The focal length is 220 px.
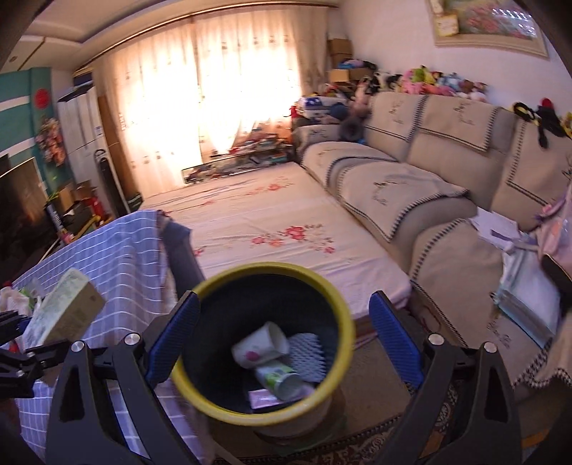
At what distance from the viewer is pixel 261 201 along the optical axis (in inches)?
64.12

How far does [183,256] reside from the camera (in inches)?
20.95

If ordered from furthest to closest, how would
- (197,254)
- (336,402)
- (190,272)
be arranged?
(197,254), (190,272), (336,402)

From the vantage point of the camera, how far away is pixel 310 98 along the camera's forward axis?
1866mm

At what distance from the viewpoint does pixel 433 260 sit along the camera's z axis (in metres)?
0.618

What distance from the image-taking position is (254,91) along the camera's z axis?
7.213 ft

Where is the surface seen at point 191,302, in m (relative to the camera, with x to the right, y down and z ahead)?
(-0.045, 0.033, 0.097)

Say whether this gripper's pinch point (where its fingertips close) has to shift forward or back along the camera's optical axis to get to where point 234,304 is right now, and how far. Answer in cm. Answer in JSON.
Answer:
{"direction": "forward", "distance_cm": 20.3}

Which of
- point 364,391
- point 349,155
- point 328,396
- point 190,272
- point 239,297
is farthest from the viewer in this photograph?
point 349,155

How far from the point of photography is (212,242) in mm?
1260

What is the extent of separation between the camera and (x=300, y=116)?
212.2 cm

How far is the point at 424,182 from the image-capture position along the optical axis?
35.47 inches

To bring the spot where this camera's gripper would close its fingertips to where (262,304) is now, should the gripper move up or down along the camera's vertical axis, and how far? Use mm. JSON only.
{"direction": "down", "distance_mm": 78}

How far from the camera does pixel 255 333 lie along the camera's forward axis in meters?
0.352

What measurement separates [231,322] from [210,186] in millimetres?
1981

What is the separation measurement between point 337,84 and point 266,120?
970mm

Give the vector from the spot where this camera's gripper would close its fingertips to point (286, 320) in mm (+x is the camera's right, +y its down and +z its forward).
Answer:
(3, 112, 229)

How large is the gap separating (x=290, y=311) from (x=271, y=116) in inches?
102.94

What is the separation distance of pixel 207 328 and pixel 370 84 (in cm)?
235.7

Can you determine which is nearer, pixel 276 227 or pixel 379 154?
pixel 276 227

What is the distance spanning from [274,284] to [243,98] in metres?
2.570

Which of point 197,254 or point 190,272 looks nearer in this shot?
point 190,272

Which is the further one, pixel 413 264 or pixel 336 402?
pixel 413 264

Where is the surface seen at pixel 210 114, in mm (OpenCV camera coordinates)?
(-879, -1424, 2227)

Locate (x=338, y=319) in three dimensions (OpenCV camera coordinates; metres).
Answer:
(0.066, 0.103, 0.246)

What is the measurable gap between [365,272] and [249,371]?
68.0 centimetres

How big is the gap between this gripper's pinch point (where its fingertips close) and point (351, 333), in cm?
13.7
